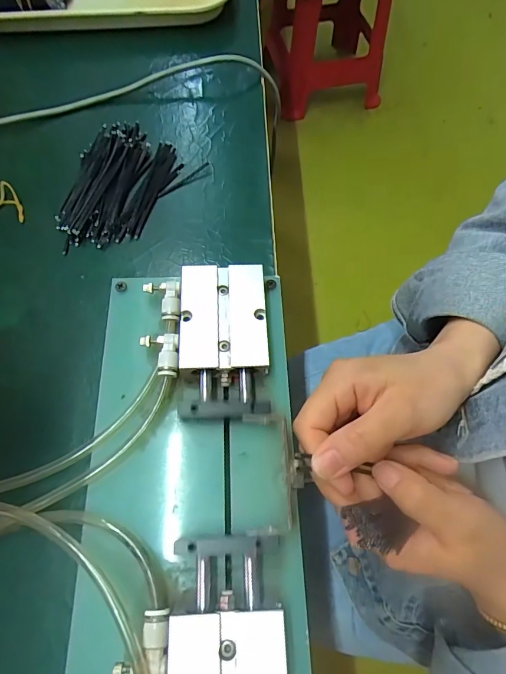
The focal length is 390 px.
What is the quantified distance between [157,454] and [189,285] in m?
0.108

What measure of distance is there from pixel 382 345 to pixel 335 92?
1.287 m

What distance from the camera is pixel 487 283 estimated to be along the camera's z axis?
0.271m

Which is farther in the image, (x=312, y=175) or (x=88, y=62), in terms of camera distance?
(x=312, y=175)

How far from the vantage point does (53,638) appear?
21.6 centimetres

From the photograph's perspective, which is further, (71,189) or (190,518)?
(71,189)

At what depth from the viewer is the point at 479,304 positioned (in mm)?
266

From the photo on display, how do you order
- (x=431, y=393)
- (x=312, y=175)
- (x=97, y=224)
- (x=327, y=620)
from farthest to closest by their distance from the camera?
(x=312, y=175), (x=327, y=620), (x=97, y=224), (x=431, y=393)

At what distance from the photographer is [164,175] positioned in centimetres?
33.2

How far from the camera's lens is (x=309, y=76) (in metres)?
1.313

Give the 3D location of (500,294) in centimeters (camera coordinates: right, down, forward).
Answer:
(16.9, -2.9, 26.6)

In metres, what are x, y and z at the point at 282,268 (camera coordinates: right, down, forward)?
(0.084, -0.192, 1.103)

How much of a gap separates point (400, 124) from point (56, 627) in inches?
70.47

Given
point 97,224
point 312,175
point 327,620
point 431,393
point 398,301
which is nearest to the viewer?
point 431,393

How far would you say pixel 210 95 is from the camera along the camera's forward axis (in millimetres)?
386

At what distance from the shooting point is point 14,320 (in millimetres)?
287

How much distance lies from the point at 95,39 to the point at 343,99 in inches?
49.55

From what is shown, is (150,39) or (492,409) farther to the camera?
(150,39)

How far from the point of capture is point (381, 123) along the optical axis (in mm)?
1498

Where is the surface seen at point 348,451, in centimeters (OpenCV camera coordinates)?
(5.0, 6.0, 20.5)

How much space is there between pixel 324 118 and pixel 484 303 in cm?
139.4

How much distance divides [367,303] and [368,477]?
993 millimetres

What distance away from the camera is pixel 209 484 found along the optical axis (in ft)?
0.742
